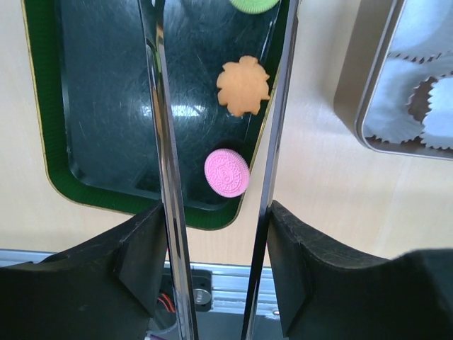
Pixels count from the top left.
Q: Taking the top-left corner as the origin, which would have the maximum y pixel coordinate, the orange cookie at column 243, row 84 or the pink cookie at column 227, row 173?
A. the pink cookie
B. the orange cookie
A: A
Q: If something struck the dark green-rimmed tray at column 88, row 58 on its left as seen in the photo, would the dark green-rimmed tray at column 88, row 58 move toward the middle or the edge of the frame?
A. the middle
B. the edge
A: A
